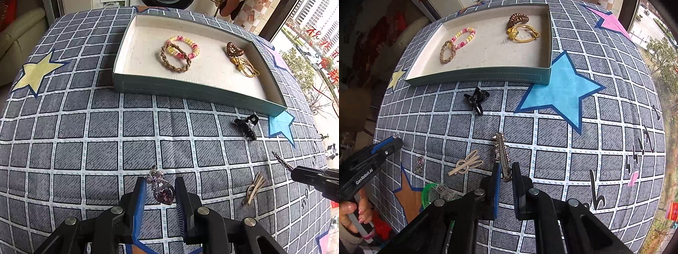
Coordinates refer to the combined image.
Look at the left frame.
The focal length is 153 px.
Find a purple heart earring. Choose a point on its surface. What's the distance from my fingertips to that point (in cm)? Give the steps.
Where the fingertips would meet: pixel (160, 181), depth ≈ 13.1 cm
Purple heart earring: pixel (162, 190), depth ≈ 12.6 cm
Forward = object depth - fingertip depth = 12.6 - 13.1 = -0.5 cm
Right of the fingertips ≈ 0.2 cm
Down from the fingertips ≈ 0.7 cm
Total distance = sqrt(forward^2 + right^2 + down^2) = sqrt((-0.5)^2 + 0.2^2 + 0.7^2) = 0.9 cm
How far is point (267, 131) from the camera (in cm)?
21.3
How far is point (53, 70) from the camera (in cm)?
19.6
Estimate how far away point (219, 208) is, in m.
0.159
